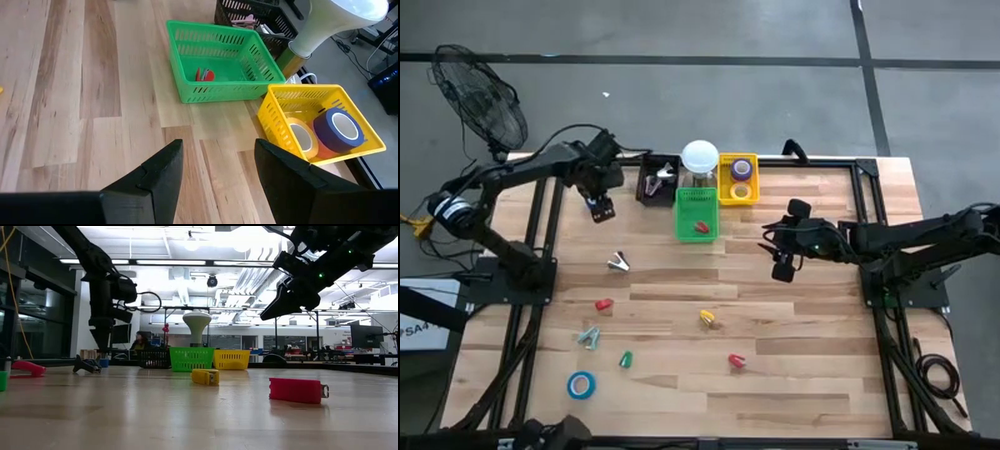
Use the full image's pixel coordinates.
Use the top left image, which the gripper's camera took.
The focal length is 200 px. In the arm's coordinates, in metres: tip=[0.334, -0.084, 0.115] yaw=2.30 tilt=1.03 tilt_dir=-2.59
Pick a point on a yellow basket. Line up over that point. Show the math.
Yellow basket: at (297, 94)
Where the gripper would land: (178, 202)
Offset right in the image: about 0.159 m
Offset up in the image: about 0.150 m
Image right, in the arm's axes = (cos(yaw), sin(yaw)) = (cos(2.30), sin(2.30)) = (-0.666, 0.746)
Image up, in the arm's axes = (-sin(yaw), cos(yaw)) = (-0.746, -0.666)
Move = offset right * image right + offset up * image up = 0.159 * (-0.666, 0.746) + 0.150 * (-0.746, -0.666) = (-0.218, 0.019) m
Goal = tip + move = (0.334, -0.084) + (-0.218, 0.019) = (0.116, -0.065) m
Length of the move = sqrt((-0.218)^2 + 0.019^2) = 0.219 m
Lined up before the move (within 0.02 m)? 0.219 >= 0.02, so no
